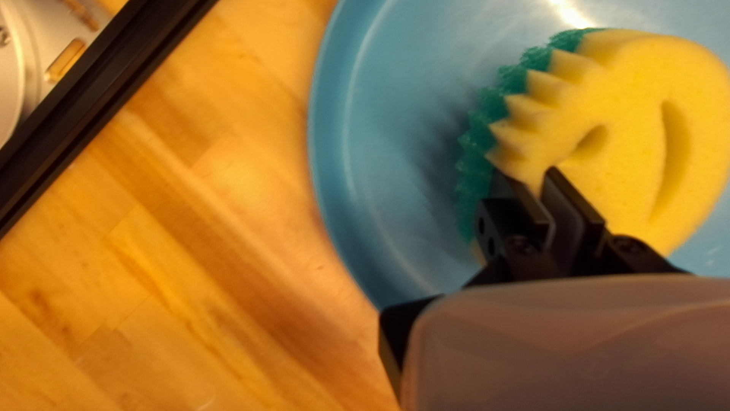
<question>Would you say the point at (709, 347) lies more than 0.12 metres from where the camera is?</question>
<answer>no</answer>
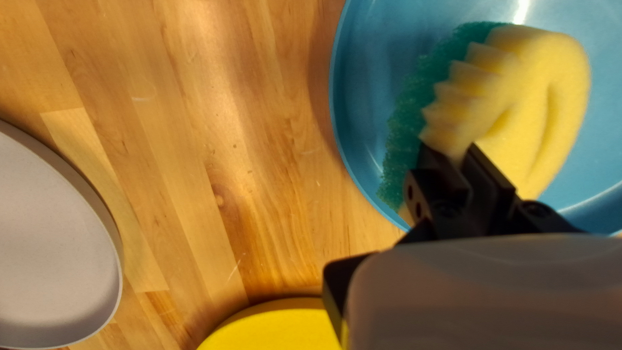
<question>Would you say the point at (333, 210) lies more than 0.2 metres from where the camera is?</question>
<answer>yes</answer>
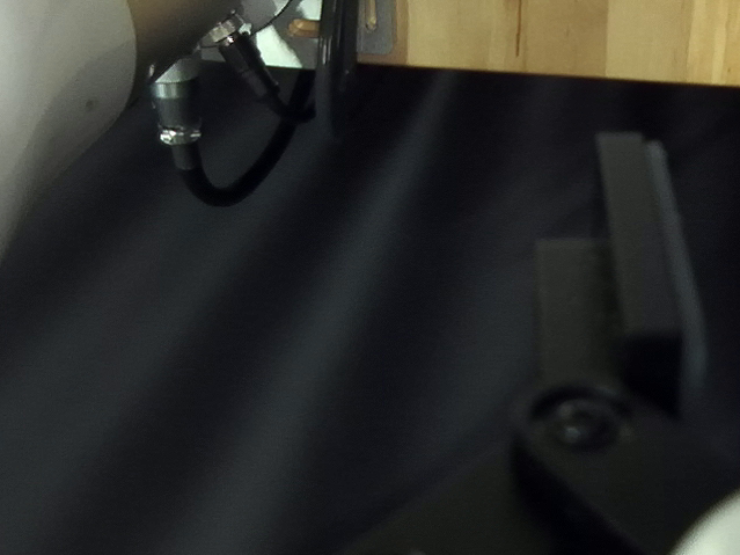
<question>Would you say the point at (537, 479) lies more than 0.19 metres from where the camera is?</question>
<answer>no</answer>
